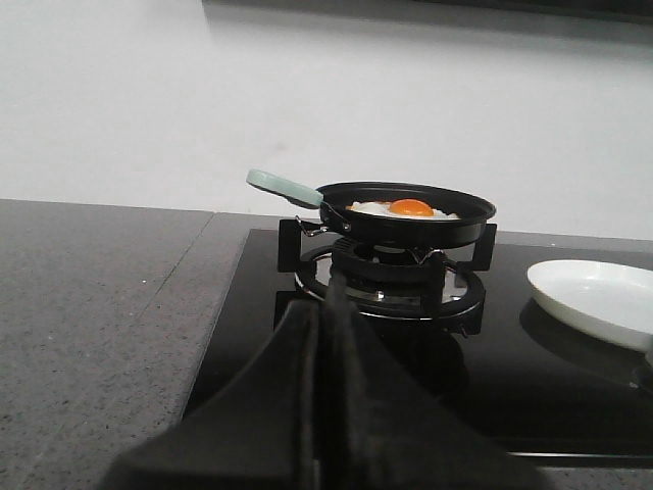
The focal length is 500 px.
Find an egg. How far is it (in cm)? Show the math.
Pixel: (404, 208)
Edges: (351, 205), (443, 211)
Apparent span = √((443 − 351)² + (211 − 205)²) = 92 px
True span ≈ 9.0 cm
Distance = focal length × true span ÷ apparent span = 500 × 9.0 ÷ 92 = 48.9 cm
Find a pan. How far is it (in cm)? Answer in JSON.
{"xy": [382, 230], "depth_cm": 39.2}
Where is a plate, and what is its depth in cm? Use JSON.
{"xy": [602, 298], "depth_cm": 49.0}
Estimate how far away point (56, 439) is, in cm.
25.3
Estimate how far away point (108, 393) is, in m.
0.294
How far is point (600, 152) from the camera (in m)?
0.753
